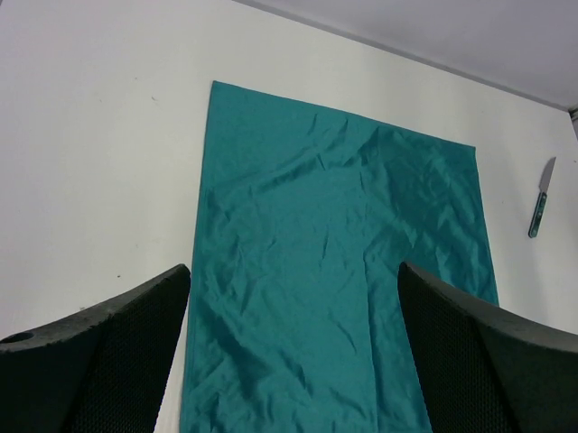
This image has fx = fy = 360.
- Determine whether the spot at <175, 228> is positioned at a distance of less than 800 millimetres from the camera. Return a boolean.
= True
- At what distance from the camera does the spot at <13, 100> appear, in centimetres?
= 40.7
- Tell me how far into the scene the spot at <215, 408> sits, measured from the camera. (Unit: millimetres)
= 382
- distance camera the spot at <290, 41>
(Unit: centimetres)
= 59.2
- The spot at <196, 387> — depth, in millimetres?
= 382
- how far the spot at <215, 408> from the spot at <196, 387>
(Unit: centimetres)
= 3.1
